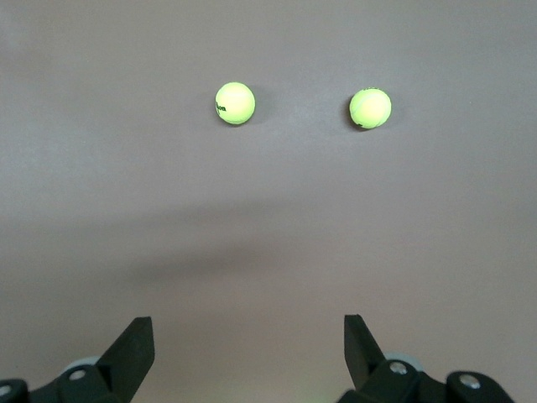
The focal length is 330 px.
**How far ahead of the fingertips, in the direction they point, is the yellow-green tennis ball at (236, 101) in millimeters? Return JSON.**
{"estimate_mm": 396}

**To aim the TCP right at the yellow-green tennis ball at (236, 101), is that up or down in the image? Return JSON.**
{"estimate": "up"}

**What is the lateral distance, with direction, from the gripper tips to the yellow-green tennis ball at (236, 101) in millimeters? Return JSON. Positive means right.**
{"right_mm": -42}

